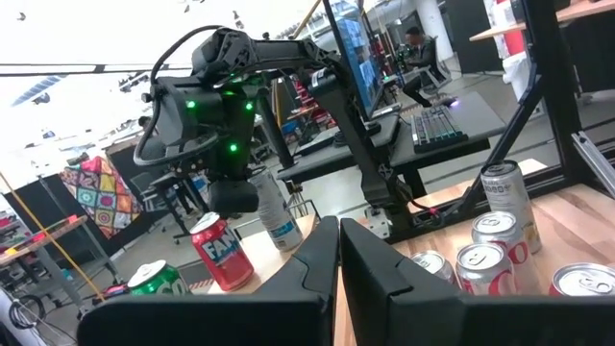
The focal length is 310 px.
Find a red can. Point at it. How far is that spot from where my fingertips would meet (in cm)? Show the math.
Where the fingertips would meet: pixel (339, 230), depth ≈ 11.0 cm
Red can: pixel (216, 244), depth ≈ 51.2 cm
Forward = object depth - fingertip depth = 51.2 - 11.0 = 40.2 cm
Right of the fingertips ≈ -16.4 cm
Down from the fingertips ≈ 9.4 cm
Straight-line distance = √(forward² + right² + down²) = √(40.2² + (-16.4)² + 9.4²) = 44.4 cm
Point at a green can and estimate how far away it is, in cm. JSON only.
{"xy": [157, 279], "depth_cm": 39.8}
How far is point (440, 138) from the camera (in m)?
0.940
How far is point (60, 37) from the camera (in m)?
3.144
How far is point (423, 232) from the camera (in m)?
0.699
